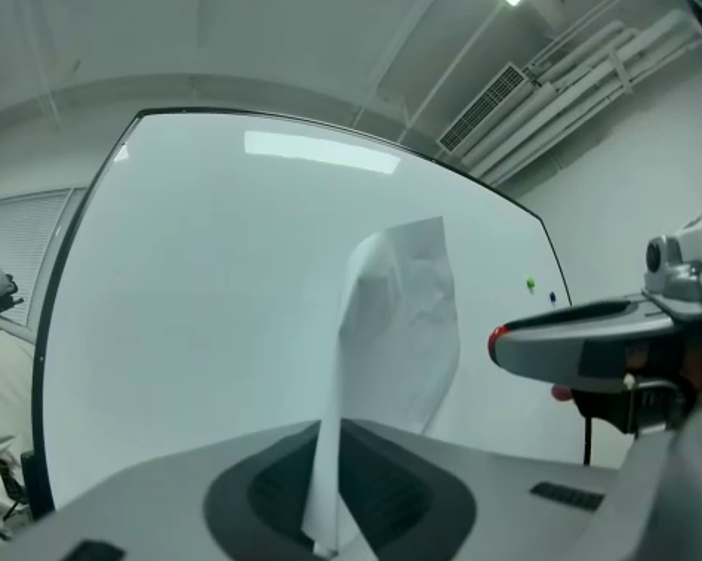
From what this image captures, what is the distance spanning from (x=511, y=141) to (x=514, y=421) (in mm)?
2142

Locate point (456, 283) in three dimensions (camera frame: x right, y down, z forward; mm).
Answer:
(178, 2, 364)

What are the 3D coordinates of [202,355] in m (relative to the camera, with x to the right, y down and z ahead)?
(-0.147, 0.072, 0.184)

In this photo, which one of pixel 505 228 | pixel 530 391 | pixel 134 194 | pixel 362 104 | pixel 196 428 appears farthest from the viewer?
pixel 362 104

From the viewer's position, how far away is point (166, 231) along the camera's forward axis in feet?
0.71

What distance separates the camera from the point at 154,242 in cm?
20.7

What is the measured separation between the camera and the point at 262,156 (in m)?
0.32

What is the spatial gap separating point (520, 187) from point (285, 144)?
2462mm

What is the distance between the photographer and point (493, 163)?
174.2cm

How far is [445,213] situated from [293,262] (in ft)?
1.06

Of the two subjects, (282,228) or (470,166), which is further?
(470,166)

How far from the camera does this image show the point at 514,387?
342mm

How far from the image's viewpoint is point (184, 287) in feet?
0.67

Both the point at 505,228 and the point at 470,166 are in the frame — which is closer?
the point at 505,228

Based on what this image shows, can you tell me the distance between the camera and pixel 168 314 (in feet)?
0.61

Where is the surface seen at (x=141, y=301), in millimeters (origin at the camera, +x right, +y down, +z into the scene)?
(-219, 15, 178)

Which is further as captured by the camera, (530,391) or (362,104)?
(362,104)

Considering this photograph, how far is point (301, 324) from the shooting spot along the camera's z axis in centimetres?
23.8

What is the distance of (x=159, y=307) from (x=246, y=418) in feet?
0.48

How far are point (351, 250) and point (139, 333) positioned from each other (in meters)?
0.27

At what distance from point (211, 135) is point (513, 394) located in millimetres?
688

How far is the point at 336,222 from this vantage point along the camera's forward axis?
314 mm

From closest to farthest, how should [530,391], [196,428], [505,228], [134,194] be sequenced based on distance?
1. [196,428]
2. [134,194]
3. [530,391]
4. [505,228]
